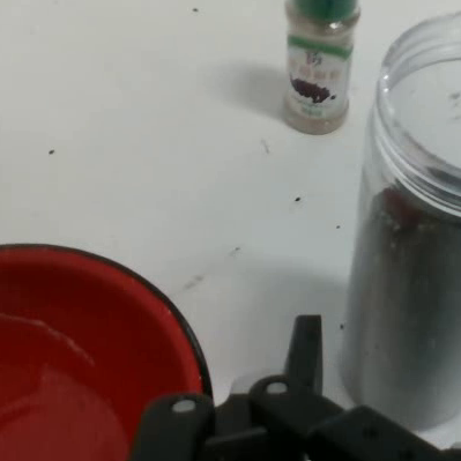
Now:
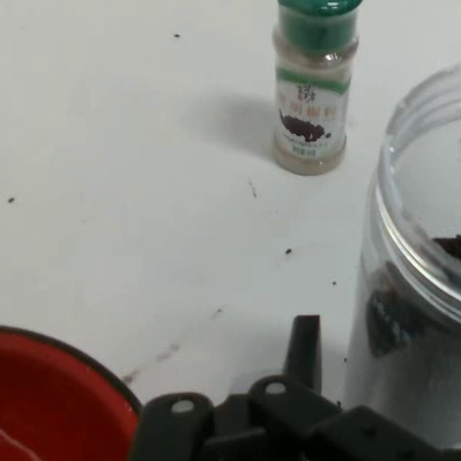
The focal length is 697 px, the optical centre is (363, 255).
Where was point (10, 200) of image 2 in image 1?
[51, 152]
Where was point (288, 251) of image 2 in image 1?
[297, 199]
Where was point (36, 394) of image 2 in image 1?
[87, 305]
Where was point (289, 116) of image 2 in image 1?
[298, 79]
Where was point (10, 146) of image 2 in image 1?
[49, 106]
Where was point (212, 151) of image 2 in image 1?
[228, 113]
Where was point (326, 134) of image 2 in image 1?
[331, 96]
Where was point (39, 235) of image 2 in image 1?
[78, 183]
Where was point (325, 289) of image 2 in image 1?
[330, 233]
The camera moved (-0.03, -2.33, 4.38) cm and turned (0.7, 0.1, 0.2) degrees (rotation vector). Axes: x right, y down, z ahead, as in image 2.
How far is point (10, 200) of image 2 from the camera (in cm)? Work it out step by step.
In image 1: (51, 152)
Lens distortion: too large to triangulate
Depth ≈ 33.8 cm
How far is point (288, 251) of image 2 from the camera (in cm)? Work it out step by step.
In image 1: (297, 199)
Lens distortion: small
With the camera's turn undone = (297, 199) rotated by (-0.7, -0.1, -0.2) degrees = (296, 208)
Disparity in y = 208 - 251 = -43 px
Pixels from centre = 208 - 255 = -47 px
Depth = (focal length * move down - pixels from centre * move ahead) / disparity = (697 * (-2.33) - (-47) * 4.38) / (-43) = (-1624.01 - (-205.86)) / (-43) = -1418.15 / (-43) = 33.0 cm
